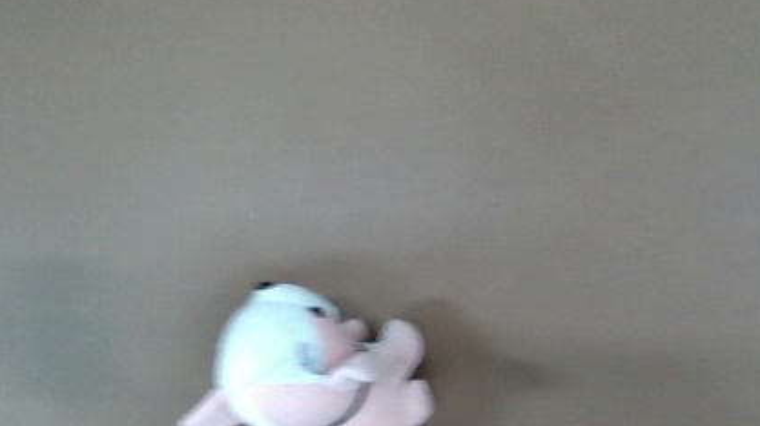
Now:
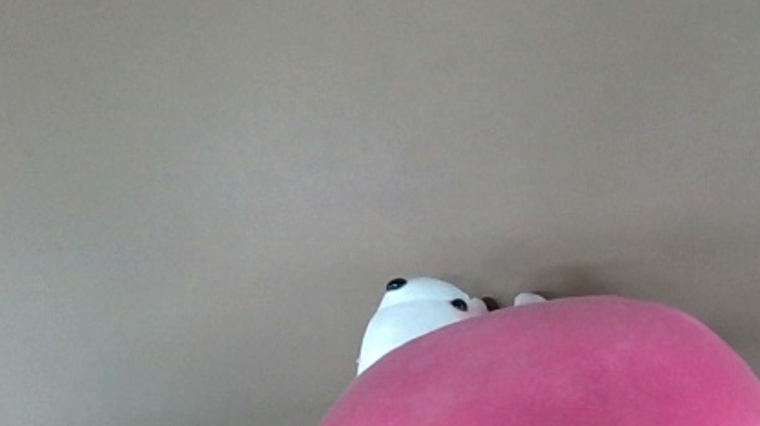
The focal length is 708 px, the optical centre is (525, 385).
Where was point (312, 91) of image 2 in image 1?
[245, 121]
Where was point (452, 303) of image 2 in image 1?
[311, 309]
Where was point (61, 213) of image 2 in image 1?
[12, 196]
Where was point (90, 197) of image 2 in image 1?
[41, 185]
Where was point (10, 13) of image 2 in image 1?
[1, 17]
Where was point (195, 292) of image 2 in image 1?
[119, 282]
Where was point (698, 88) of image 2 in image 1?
[556, 162]
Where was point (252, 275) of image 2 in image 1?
[170, 274]
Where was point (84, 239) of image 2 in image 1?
[29, 221]
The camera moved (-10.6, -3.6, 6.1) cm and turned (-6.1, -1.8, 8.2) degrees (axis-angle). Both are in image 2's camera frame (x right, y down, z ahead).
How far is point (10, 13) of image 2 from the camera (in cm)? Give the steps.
Match in image 1: (1, 17)
Lens distortion: small
With the camera's turn undone = (1, 17) rotated by (6.1, 1.8, -8.2) degrees = (-48, 8)
Shift in x = -48 - 10 = -58 px
Pixels from centre = -48 - 525 = -573 px
Depth = (focal length · move right - pixels from centre · move ahead) / shift = (708 · (-10.6) - (-573) · 6.1) / (-58) = (-7504.8 - (-3495.3)) / (-58) = -4009.5 / (-58) = 69.1 cm
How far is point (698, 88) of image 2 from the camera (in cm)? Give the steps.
Match in image 1: (556, 162)
Lens distortion: small
With the camera's turn undone = (556, 162) rotated by (6.1, 1.8, -8.2) degrees = (541, 72)
Shift in x = 541 - 698 = -157 px
Pixels from centre = 541 - 525 = 16 px
Depth = (focal length · move right - pixels from centre · move ahead) / shift = (708 · (-10.6) - 16 · 6.1) / (-157) = (-7504.8 - 97.6) / (-157) = -7602.4 / (-157) = 48.4 cm
